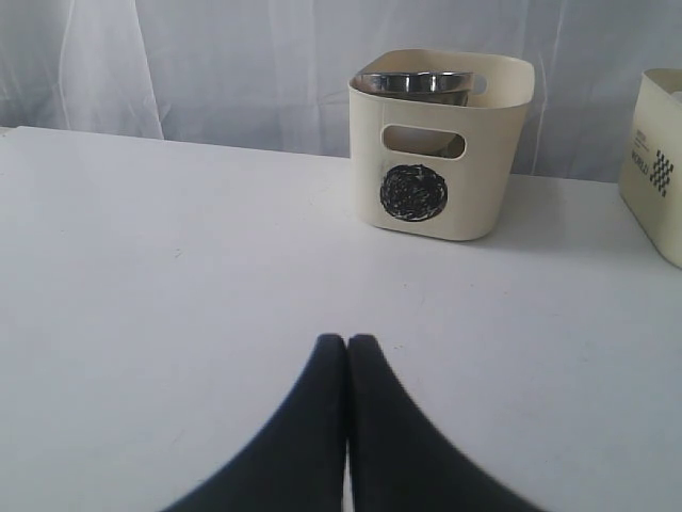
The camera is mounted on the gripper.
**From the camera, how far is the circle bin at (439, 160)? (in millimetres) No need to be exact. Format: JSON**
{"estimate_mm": 550}

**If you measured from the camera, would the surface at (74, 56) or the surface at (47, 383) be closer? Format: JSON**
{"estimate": "surface at (47, 383)"}

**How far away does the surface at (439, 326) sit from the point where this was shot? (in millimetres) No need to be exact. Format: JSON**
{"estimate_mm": 456}

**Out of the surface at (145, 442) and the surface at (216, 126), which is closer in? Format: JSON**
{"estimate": "surface at (145, 442)"}

